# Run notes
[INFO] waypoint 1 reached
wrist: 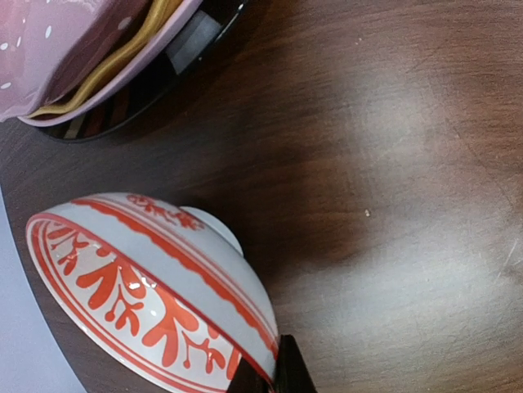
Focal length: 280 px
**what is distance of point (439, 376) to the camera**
roughly 12.6 cm

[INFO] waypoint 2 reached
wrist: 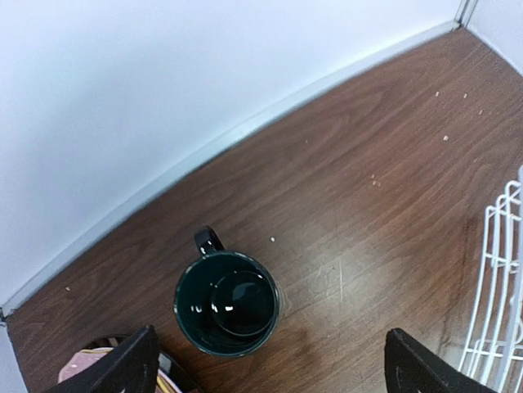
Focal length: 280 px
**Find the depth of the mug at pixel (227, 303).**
roughly 27.2 cm

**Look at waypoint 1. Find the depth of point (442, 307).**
roughly 12.0 cm

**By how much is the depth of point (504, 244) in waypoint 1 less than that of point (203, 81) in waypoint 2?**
18.1 cm

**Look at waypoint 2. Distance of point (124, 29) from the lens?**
roughly 18.6 cm

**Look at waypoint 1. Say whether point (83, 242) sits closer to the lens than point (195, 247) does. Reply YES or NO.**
NO

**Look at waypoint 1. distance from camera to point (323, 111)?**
roughly 11.7 cm

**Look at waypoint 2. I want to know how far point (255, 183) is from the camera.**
roughly 33.7 cm

